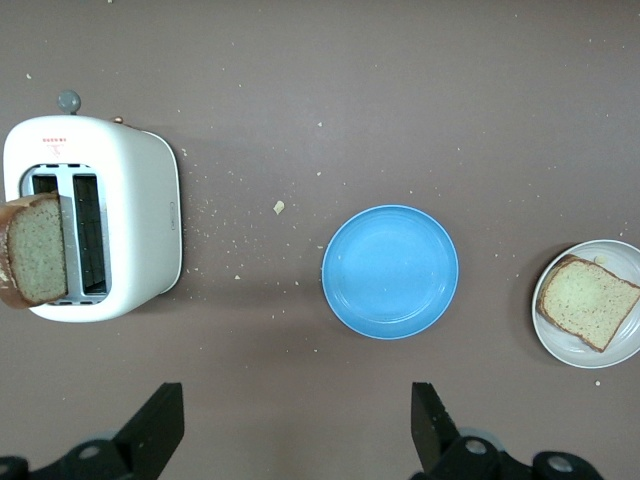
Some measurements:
Would the NumPy slice img[:, img.shape[1] // 2:] include the toaster? no
Viewed in portrait after a clockwise quarter-turn, does the grey knob lie toward the bottom or top? top
